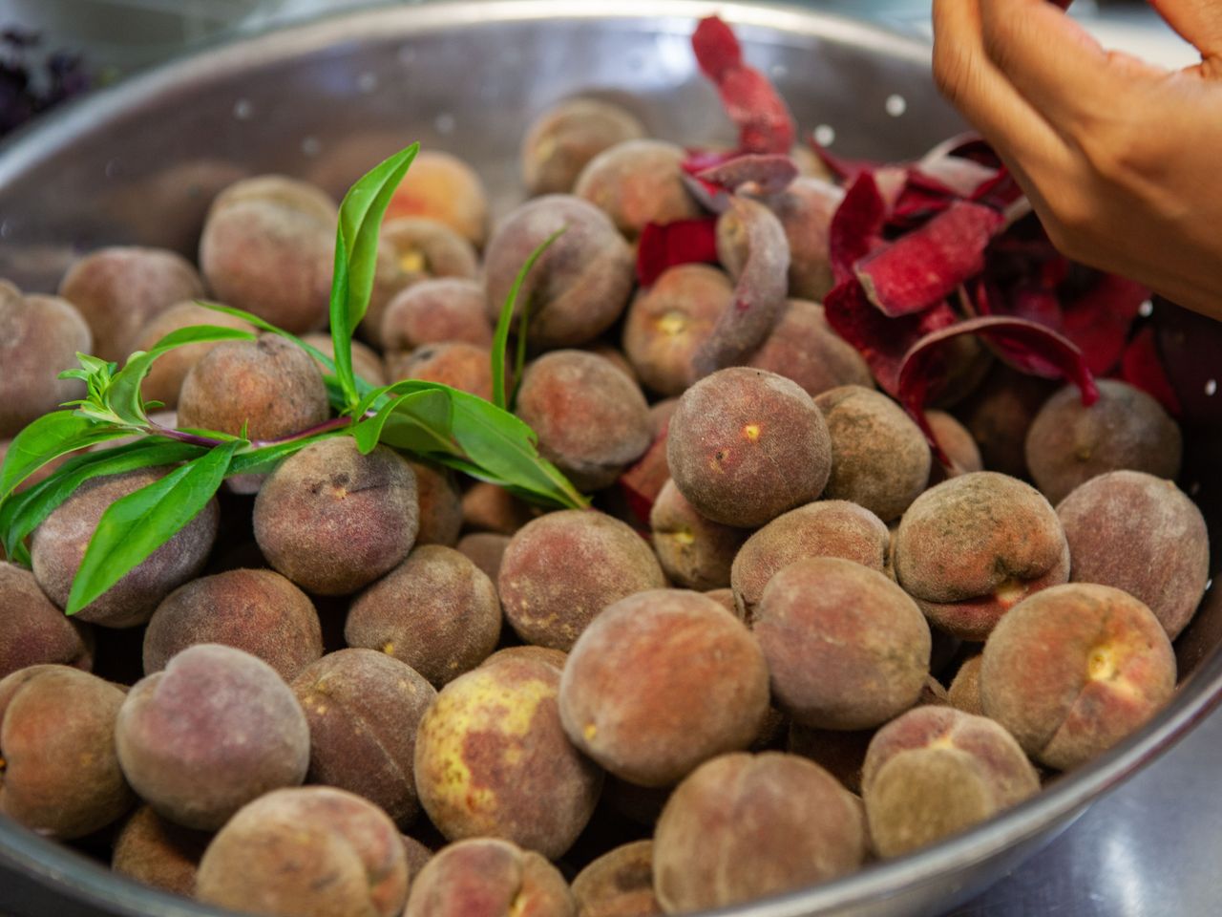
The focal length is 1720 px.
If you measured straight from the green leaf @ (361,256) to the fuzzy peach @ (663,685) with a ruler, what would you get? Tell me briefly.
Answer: The straight-line distance between the green leaf @ (361,256) and the fuzzy peach @ (663,685) is 0.196 m.
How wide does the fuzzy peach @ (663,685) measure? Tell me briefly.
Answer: A grasp on the fuzzy peach @ (663,685) requires a jaw opening of about 0.056 m.
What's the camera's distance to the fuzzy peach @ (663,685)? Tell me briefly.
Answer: From the viewpoint of this photo, the fuzzy peach @ (663,685) is 0.456 m away.
